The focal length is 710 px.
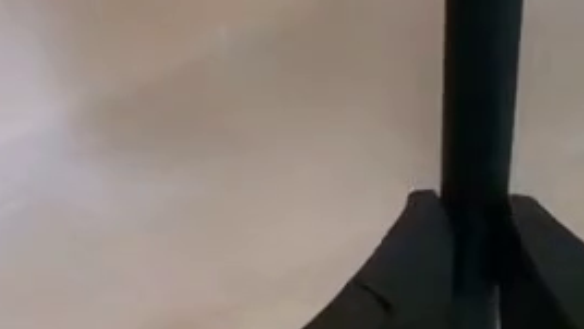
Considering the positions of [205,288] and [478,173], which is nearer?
[478,173]

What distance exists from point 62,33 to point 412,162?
64mm

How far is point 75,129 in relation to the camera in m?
0.133

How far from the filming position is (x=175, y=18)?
12.2 cm

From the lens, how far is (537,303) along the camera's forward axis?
0.075 metres

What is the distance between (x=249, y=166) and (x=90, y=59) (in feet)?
0.107

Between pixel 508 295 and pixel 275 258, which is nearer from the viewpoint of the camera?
pixel 508 295

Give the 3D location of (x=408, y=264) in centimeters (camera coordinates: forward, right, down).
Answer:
(8.0, 1.3, 1.1)

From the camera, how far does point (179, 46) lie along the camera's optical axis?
124mm

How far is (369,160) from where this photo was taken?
132mm

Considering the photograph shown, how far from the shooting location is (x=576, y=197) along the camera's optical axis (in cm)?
13.0

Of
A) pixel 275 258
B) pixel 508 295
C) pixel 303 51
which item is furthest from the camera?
pixel 275 258

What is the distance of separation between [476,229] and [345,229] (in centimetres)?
4.6

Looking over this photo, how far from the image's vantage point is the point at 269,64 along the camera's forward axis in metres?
0.124

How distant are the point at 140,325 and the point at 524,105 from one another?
3.48 inches

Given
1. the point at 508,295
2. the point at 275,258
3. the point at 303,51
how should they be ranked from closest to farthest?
the point at 508,295 → the point at 303,51 → the point at 275,258

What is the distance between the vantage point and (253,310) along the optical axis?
0.489 feet

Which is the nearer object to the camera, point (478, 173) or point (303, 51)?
point (478, 173)

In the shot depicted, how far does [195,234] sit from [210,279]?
11 mm

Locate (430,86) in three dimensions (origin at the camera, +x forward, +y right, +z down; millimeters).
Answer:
(123, 25, -14)

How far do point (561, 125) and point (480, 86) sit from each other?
45 millimetres

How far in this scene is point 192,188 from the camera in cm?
13.7

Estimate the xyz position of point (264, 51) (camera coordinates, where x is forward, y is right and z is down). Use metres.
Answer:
(0.123, -0.004, -0.020)
